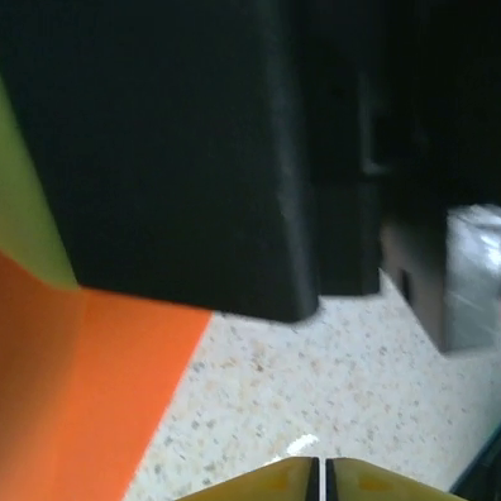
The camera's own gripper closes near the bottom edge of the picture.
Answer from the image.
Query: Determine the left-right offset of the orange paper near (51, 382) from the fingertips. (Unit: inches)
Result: 2.5 in left
